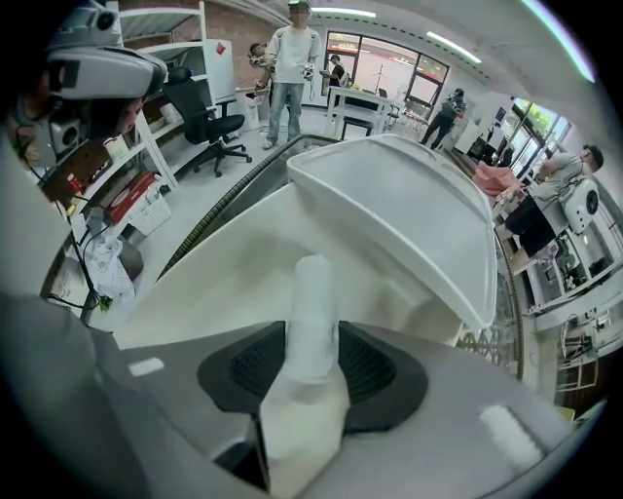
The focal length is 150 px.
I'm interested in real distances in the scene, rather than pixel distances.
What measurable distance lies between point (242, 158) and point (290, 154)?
167.3cm

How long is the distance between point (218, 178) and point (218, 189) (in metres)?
0.193

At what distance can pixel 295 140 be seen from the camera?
0.326m

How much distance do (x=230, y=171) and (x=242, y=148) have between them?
0.475m

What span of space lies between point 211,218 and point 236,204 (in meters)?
0.044

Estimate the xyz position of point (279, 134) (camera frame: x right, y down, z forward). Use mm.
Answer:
(-503, -1846, 1963)

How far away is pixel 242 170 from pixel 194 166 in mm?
699

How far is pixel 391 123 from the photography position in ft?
9.527

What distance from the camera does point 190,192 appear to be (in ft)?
3.846

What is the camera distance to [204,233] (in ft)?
0.572

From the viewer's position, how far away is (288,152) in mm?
302

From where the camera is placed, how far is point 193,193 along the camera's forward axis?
45.99 inches

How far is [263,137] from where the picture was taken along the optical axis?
184.4 cm

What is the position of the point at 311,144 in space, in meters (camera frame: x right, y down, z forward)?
(-0.001, -0.276, 0.338)

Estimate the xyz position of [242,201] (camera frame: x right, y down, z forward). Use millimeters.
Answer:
(-110, -78, 217)

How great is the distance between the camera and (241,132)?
1.967 meters

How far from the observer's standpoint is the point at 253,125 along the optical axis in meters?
2.046
